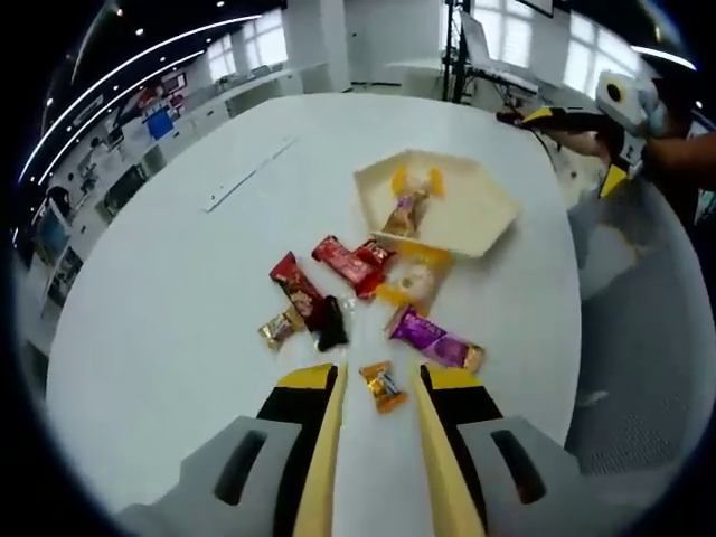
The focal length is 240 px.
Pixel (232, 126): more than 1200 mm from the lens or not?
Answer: No.
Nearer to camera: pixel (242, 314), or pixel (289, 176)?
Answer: pixel (242, 314)
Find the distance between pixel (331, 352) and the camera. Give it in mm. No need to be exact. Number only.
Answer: 198
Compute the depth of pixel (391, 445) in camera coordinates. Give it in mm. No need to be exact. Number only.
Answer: 147
